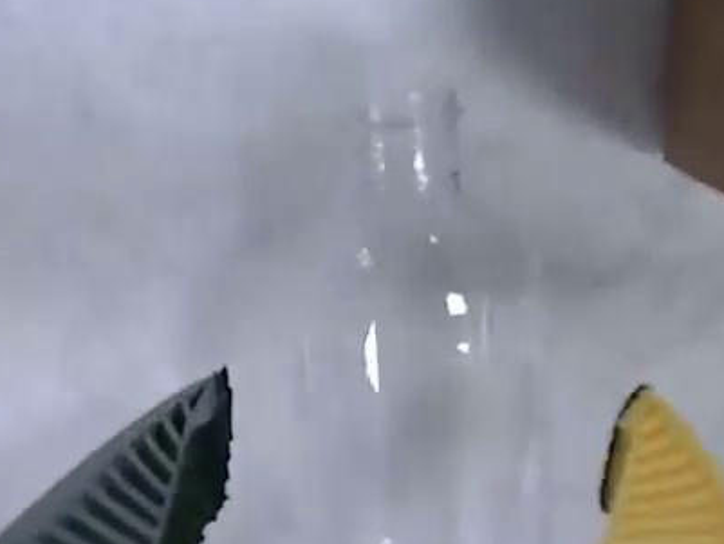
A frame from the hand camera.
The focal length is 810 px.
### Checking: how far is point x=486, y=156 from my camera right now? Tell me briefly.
The camera is 145 mm from point x=486, y=156.

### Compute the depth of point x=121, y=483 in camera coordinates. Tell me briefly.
Its depth is about 102 mm.

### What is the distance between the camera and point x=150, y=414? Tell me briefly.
Roughly 116 mm from the viewpoint.

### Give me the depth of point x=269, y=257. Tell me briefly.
148 mm from the camera.

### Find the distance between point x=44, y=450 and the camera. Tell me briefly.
I'd say 155 mm.

